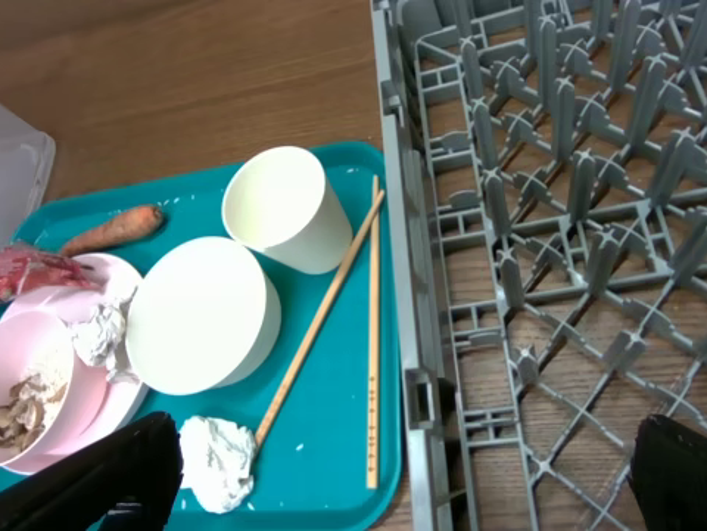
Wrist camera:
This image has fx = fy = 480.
Going sideways from the right border of the picture to the carrot, would the path cross the white cup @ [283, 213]'s horizontal position? Answer in JSON. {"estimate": "yes"}
If one sentence says the carrot is not left of centre and another says the carrot is not right of centre, which sentence is wrong, the first or the second? Answer in JSON. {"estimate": "the first"}
